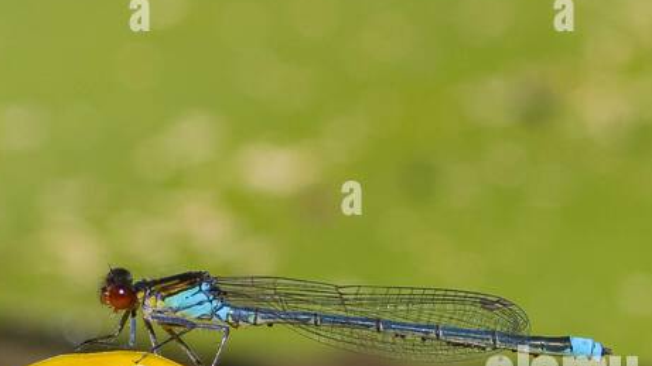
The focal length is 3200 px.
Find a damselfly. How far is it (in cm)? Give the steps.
Position in the image: (326, 318)
Edge pixels: (105, 304), (608, 348)
Size in the image = √((608 − 105)² + (348 − 304)²) = 505 px
Actual size ≈ 3.8 cm
Distance = focal length × actual size / size in the image = 3200 × 3.8 / 505 = 24.1 cm
